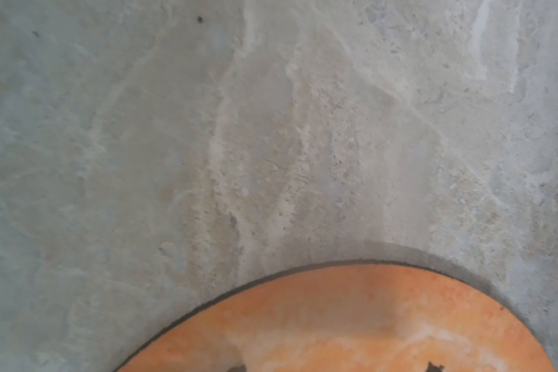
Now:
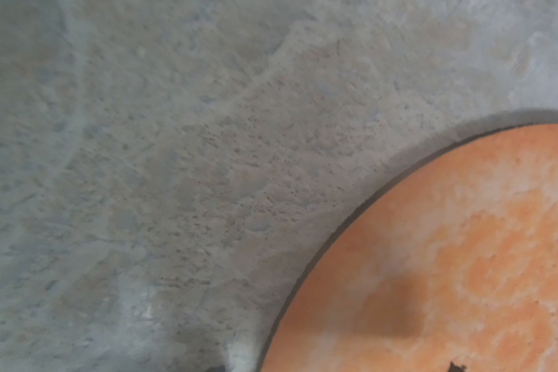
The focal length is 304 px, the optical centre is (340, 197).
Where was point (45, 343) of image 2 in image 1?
out of view
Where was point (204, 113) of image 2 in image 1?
out of view
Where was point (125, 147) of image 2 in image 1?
out of view
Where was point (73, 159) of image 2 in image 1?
out of view
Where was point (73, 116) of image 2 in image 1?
out of view
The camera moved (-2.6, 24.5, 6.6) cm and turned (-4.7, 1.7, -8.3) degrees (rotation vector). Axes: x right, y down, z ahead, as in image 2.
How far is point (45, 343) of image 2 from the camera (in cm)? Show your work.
In image 1: out of view, so can't triangulate
Estimated depth ≈ 8.3 cm
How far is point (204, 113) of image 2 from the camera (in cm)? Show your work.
In image 1: out of view, so can't triangulate
Estimated depth ≈ 7.9 cm
